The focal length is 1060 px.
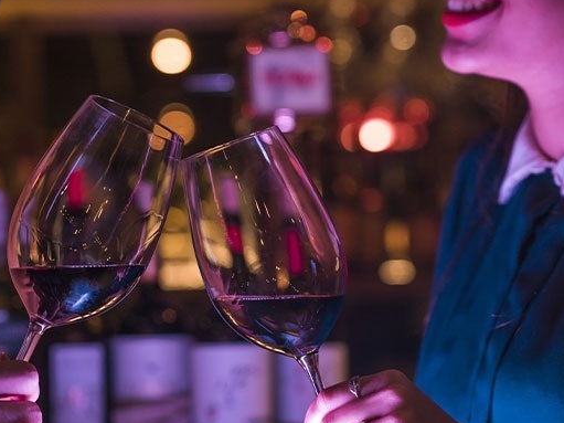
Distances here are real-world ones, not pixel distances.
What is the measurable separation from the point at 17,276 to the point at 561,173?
2.10 ft

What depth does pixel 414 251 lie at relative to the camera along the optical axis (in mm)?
2368

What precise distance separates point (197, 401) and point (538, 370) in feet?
1.94

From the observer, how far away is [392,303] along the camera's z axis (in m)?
2.45

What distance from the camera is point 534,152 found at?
51.5 inches

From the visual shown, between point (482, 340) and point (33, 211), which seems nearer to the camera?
point (33, 211)

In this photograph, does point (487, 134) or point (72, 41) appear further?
point (72, 41)

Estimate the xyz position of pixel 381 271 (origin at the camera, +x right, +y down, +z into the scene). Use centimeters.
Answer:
(22, 13, 236)

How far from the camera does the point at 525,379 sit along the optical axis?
1079mm

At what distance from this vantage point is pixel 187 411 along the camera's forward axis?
154 cm

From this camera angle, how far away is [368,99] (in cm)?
268

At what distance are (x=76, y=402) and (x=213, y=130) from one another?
1.93 meters

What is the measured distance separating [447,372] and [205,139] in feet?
7.39

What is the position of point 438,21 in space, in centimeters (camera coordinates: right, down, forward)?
(38, -47, 263)

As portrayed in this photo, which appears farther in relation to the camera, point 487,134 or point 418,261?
point 418,261

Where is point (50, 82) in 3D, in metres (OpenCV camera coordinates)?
(-0.76, -0.42, 3.45)

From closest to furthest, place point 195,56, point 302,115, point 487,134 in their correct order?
point 487,134, point 302,115, point 195,56

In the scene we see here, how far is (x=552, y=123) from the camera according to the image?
4.17 ft

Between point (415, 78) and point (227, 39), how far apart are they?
0.79m

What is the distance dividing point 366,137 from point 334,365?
949 mm

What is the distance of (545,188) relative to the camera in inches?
49.7

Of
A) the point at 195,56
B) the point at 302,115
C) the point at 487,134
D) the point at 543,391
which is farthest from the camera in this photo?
the point at 195,56

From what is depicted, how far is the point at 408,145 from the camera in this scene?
8.52 ft
